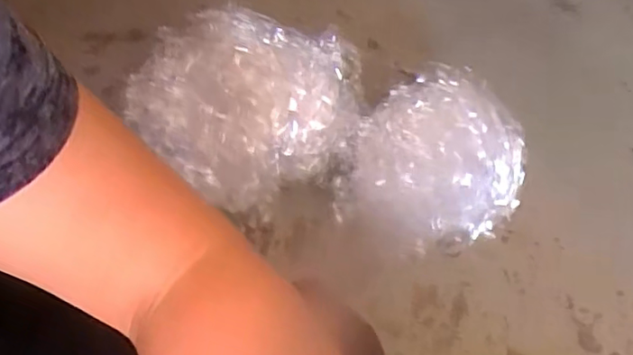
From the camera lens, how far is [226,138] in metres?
0.78

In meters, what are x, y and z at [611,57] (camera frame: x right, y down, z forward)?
(0.542, -0.221, 1.109)

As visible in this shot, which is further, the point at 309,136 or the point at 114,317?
the point at 309,136

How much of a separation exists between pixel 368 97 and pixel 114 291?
2.546 feet

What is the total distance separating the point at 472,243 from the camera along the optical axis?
87.9cm

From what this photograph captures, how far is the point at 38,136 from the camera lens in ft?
0.75

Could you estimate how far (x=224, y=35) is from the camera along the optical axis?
81.1 cm

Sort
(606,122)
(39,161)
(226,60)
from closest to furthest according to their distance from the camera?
1. (39,161)
2. (226,60)
3. (606,122)

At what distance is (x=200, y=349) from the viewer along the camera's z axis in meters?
0.27

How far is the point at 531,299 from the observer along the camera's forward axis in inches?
33.84

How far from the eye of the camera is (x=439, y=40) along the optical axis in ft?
4.81

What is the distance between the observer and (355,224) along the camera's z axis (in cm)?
87.1

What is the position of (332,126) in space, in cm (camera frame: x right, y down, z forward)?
(2.3, -7.4, 87.7)

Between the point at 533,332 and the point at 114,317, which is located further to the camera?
the point at 533,332

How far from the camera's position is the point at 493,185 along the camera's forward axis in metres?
0.82

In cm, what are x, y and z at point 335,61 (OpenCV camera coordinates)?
(2.8, -16.6, 86.6)

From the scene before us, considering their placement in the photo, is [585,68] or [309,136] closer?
[309,136]

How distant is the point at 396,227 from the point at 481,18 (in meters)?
0.72

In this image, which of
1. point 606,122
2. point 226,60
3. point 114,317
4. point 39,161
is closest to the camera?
point 39,161

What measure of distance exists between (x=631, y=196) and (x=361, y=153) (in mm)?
499

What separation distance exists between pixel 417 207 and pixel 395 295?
0.13m

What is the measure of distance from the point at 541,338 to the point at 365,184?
0.32 m

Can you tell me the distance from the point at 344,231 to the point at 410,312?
5.79 inches
